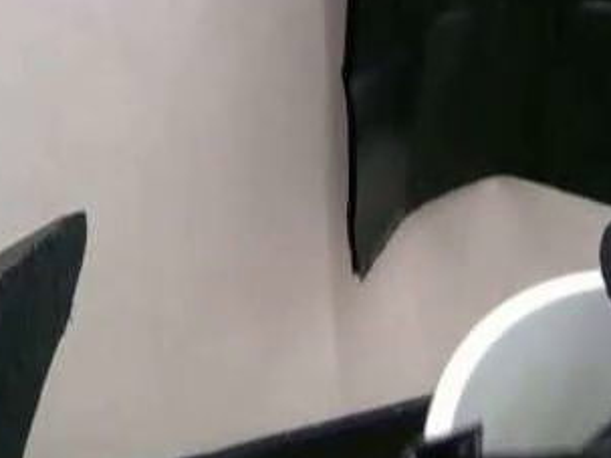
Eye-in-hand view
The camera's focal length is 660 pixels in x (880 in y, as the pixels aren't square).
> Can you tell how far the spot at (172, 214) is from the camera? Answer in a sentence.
From the viewpoint of this photo, the spot at (172, 214) is 19.0 inches away.
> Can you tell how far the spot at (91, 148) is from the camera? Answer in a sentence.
From the viewpoint of this photo, the spot at (91, 148) is 17.7 inches away.
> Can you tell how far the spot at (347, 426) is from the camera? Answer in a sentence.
From the viewpoint of this photo, the spot at (347, 426) is 23.8 inches away.
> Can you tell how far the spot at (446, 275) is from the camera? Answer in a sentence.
From the viewpoint of this photo, the spot at (446, 275) is 22.6 inches away.
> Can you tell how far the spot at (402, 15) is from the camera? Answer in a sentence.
From the viewpoint of this photo, the spot at (402, 15) is 16.3 inches away.
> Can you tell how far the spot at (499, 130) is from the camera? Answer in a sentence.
From the viewpoint of this photo, the spot at (499, 130) is 20.0 inches away.
